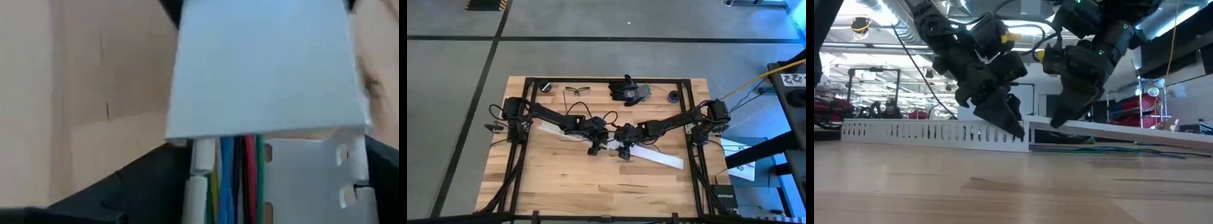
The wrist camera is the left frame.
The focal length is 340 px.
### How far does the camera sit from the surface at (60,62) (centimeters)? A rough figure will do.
around 16 cm

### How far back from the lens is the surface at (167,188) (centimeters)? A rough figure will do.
around 7 cm

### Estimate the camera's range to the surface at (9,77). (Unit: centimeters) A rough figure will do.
around 16 cm

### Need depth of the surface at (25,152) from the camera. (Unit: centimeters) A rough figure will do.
around 15 cm

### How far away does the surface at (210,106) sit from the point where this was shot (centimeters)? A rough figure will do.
around 9 cm

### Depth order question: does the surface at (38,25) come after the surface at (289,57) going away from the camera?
yes

